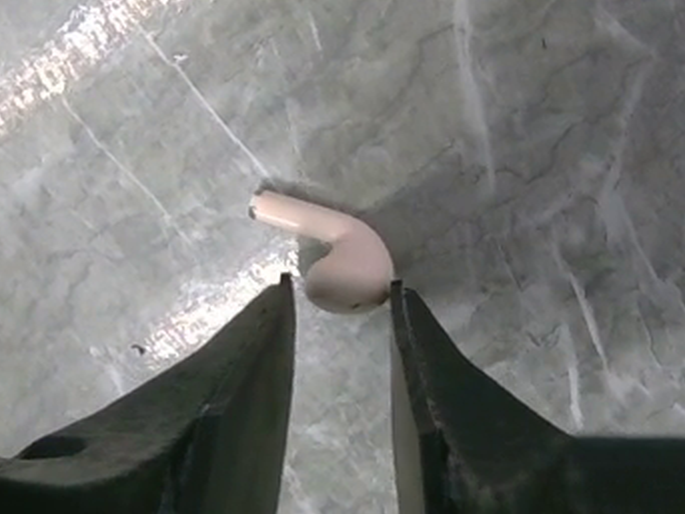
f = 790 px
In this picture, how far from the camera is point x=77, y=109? 154 mm, roughly.
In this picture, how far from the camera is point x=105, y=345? 177 mm, roughly.
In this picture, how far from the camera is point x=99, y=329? 176 mm, roughly.
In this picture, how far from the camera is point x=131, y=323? 173 mm, roughly.
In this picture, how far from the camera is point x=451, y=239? 152 mm, roughly.
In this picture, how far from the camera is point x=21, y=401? 188 mm, roughly.
